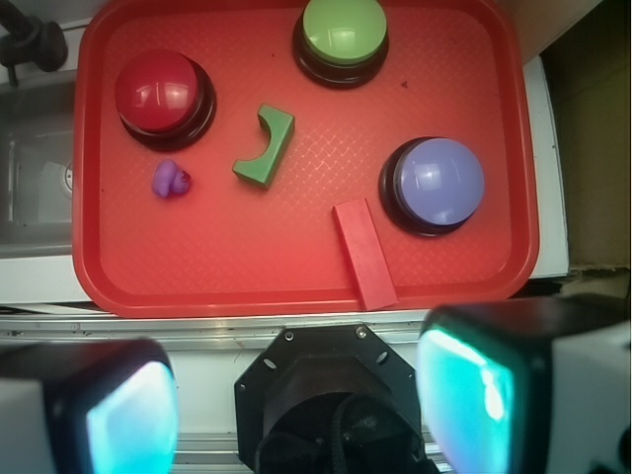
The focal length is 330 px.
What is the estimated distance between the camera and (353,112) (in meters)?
0.293

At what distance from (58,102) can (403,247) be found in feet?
1.159

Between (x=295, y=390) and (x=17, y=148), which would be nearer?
(x=295, y=390)

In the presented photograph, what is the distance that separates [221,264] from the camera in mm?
285

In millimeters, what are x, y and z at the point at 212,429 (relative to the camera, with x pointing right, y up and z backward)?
(-77, -165, -280)

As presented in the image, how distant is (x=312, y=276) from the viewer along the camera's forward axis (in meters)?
0.287

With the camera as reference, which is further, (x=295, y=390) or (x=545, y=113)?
(x=545, y=113)

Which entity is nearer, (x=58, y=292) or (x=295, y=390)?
(x=295, y=390)

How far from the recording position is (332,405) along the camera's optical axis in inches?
7.71

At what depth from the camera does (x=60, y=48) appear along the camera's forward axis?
0.288 meters

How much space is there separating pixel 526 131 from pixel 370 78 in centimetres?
15.3

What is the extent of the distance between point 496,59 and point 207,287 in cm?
35.0

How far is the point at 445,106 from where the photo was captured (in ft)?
0.974

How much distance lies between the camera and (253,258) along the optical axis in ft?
0.937

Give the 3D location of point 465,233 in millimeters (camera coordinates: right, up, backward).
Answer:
(151, 7, -293)

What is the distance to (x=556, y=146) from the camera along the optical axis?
314 millimetres

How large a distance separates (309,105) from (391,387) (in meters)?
0.255

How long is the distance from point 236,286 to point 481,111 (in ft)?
0.919

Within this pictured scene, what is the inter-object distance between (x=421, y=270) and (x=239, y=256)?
0.162 meters

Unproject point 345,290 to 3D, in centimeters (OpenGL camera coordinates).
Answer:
(3.9, -4.3, -28.6)

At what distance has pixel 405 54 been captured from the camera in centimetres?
29.8
